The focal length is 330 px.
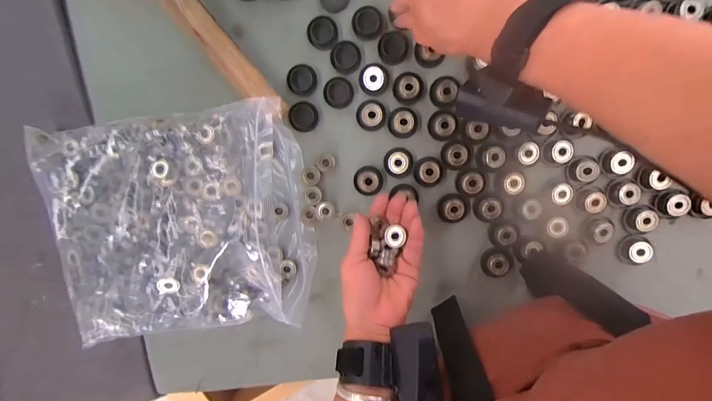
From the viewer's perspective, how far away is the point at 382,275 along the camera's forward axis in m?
0.325

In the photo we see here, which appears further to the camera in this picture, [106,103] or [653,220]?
[106,103]

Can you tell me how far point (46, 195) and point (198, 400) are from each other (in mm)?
1377

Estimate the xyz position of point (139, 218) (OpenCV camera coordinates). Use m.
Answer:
(-0.215, 0.018, 0.331)

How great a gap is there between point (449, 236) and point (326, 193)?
14.6 centimetres

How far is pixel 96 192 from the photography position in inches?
13.57

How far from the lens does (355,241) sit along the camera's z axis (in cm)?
31.7

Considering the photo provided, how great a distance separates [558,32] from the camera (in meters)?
0.212

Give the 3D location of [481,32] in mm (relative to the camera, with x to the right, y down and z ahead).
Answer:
(97, -129, 256)

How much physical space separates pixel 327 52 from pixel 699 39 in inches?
11.19

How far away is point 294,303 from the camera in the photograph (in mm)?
368

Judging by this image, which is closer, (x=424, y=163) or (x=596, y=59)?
(x=596, y=59)

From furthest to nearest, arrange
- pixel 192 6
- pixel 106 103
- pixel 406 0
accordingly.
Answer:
pixel 106 103
pixel 192 6
pixel 406 0

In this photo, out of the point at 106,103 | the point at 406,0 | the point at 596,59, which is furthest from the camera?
the point at 106,103

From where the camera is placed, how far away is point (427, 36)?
28.0 centimetres

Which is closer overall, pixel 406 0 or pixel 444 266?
pixel 406 0

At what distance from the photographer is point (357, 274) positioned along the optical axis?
307 millimetres

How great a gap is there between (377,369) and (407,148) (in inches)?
8.55

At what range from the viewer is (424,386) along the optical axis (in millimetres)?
252

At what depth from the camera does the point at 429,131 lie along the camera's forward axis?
35.6cm

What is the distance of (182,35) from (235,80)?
0.072 metres

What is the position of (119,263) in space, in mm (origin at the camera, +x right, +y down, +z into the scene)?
(-243, 64, 341)

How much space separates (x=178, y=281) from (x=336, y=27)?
1.024ft
